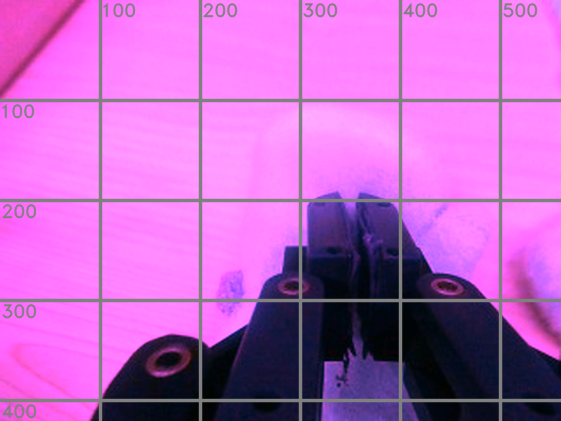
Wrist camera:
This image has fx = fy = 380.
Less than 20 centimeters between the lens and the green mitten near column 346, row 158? yep
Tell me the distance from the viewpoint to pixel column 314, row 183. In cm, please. 10.3 centimeters
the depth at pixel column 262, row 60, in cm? 19.2 centimeters
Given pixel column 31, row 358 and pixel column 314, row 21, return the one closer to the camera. pixel column 31, row 358
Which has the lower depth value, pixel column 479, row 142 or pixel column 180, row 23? pixel column 479, row 142
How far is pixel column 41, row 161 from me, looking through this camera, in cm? 18.8 centimeters
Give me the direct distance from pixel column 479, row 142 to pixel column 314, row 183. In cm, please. 8.7 centimeters
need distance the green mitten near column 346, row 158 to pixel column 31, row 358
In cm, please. 13.4 centimeters
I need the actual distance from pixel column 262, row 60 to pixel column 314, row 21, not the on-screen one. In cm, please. 3.6 centimeters
